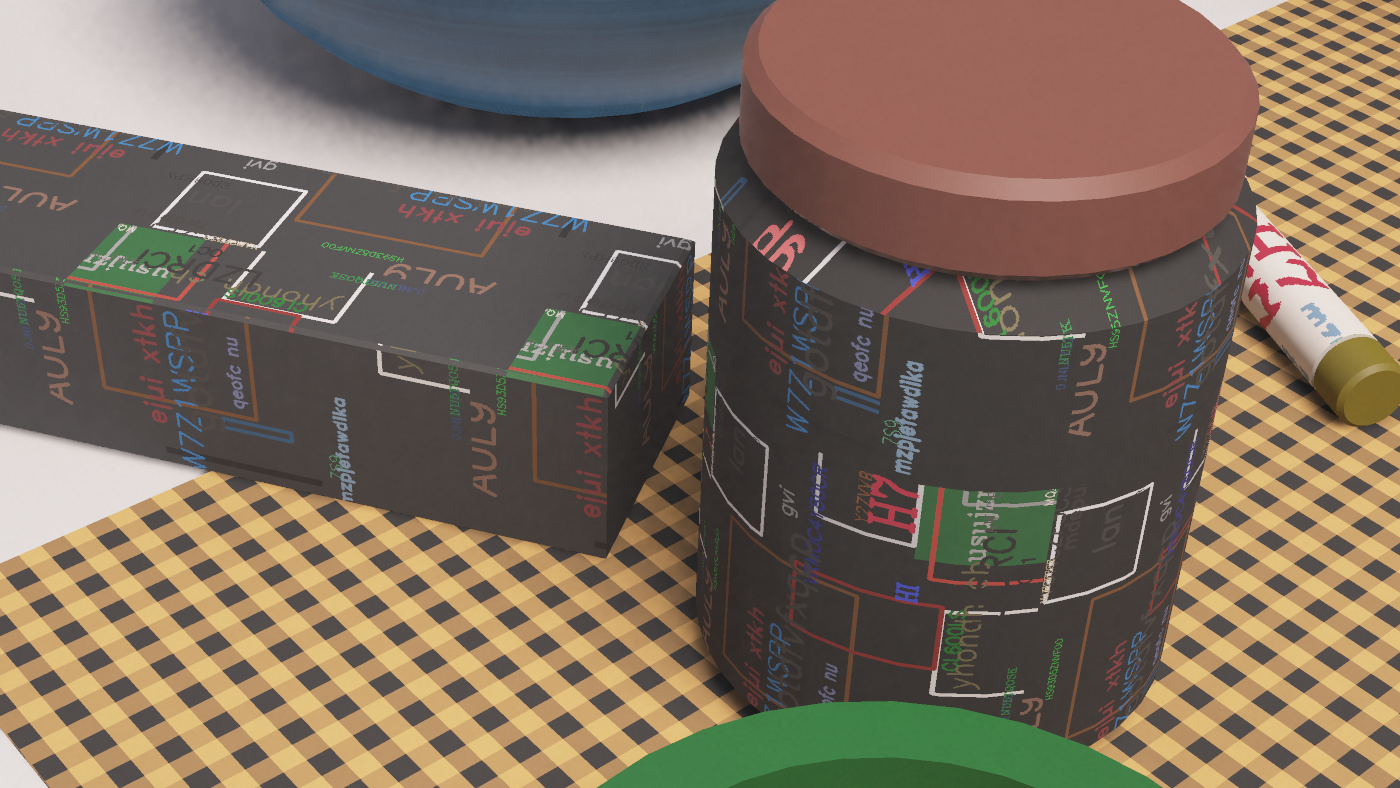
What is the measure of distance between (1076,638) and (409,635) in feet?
0.357

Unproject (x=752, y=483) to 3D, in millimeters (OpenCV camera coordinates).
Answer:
(7, 13, 309)

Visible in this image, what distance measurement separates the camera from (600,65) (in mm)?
436

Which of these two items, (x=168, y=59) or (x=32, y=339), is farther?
(x=168, y=59)

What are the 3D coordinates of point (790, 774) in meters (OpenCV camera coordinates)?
(0.011, 0.047, 0.265)

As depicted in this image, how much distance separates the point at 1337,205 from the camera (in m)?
0.469

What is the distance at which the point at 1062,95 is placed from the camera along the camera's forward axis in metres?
0.283

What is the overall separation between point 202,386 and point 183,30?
17.4 cm

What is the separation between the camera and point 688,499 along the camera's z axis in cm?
38.0

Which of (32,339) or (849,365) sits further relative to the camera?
(32,339)

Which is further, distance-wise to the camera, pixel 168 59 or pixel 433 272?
pixel 168 59

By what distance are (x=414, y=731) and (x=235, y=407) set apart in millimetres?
72

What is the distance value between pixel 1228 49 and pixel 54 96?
292mm

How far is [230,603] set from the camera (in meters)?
0.355

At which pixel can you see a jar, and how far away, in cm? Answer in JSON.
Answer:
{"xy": [967, 349], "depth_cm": 27.5}

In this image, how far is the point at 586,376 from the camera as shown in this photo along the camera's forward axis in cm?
34.9

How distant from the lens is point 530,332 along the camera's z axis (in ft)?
1.174

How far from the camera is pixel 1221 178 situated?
0.278 m
